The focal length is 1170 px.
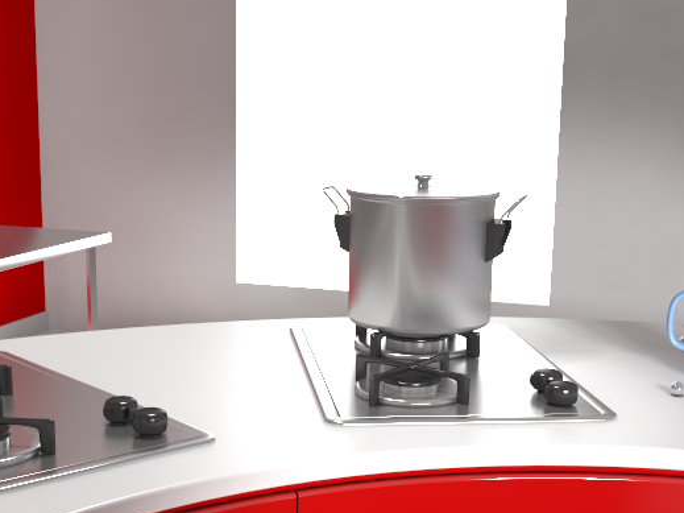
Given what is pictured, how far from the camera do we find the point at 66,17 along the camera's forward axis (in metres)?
5.35

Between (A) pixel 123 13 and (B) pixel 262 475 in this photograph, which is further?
(A) pixel 123 13

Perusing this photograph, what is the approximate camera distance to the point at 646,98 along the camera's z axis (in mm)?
4632

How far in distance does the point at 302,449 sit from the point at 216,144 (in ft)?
13.9

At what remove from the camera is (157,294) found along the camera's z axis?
5.41 meters

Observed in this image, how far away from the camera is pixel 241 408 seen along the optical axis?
3.95 feet

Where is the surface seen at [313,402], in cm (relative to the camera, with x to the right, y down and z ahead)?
(-3, 15, 123)

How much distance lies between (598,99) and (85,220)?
7.86ft

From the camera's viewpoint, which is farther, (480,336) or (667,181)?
(667,181)

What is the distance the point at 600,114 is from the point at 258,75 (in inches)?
62.4

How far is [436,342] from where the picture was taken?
1.45m

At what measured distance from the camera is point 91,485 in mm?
964

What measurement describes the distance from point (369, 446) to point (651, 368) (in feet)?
1.55

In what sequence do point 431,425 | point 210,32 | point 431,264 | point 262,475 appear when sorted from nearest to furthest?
point 262,475, point 431,425, point 431,264, point 210,32

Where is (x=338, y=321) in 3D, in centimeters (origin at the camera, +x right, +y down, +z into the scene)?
(-1, 9, 165)

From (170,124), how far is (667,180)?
7.08 feet

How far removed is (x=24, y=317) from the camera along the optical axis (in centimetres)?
543

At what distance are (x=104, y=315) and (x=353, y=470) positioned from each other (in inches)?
181

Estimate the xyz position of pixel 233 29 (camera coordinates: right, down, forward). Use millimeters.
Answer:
(-469, -977, 5113)

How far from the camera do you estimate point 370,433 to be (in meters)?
1.13

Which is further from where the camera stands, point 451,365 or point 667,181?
point 667,181

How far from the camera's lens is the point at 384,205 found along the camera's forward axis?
138cm

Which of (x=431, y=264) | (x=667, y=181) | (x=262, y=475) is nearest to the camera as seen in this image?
(x=262, y=475)
